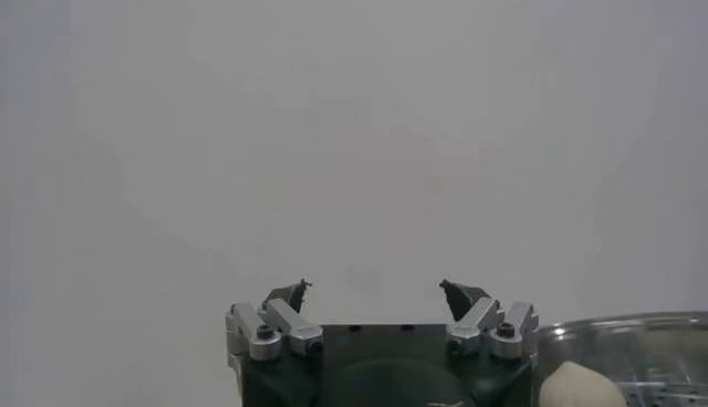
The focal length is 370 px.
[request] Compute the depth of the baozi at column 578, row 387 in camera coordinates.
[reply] roughly 35.2cm
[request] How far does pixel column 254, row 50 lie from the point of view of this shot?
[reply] roughly 54.2cm
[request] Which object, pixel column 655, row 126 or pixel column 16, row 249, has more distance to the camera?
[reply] pixel column 655, row 126
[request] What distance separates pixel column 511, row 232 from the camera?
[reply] roughly 58.4cm
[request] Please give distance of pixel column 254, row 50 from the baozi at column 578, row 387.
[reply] roughly 58.3cm
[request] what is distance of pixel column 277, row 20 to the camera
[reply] roughly 55.1cm
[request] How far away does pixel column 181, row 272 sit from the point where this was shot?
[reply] roughly 52.6cm
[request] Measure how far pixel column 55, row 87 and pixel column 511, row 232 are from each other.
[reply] roughly 71.0cm
